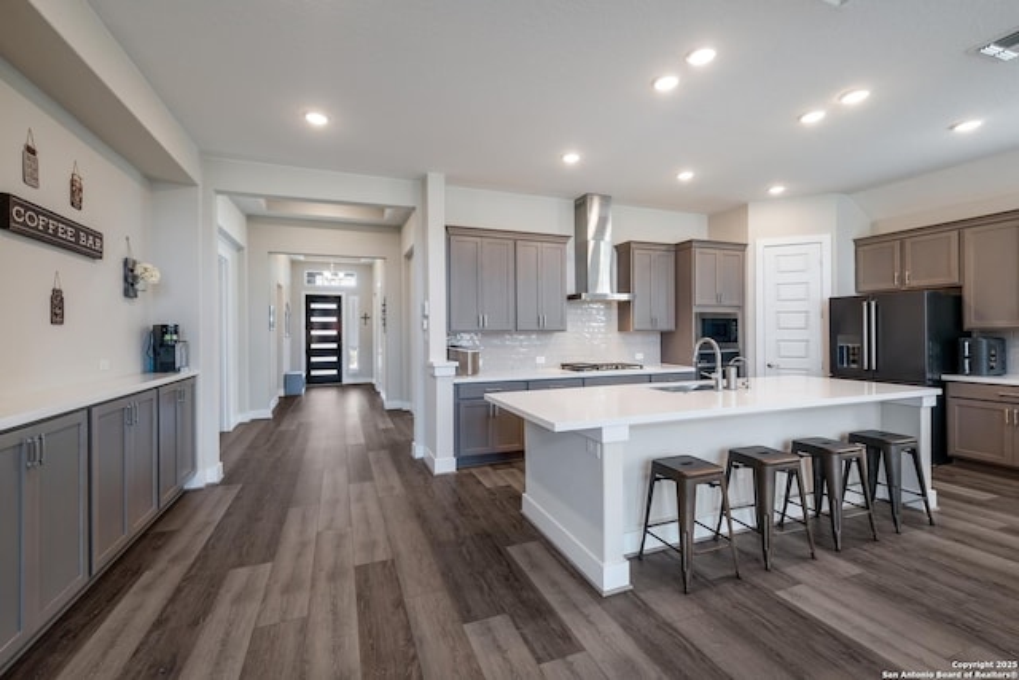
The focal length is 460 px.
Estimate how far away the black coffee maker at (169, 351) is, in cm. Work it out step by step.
Opposite edges: (169, 324), (169, 372)
Physical size: about 37.0 cm
Apparent size = 372 - 324 = 48 px
Depth = focal length * physical size / apparent size = 460 * 37.0 / 48 = 354.6 cm
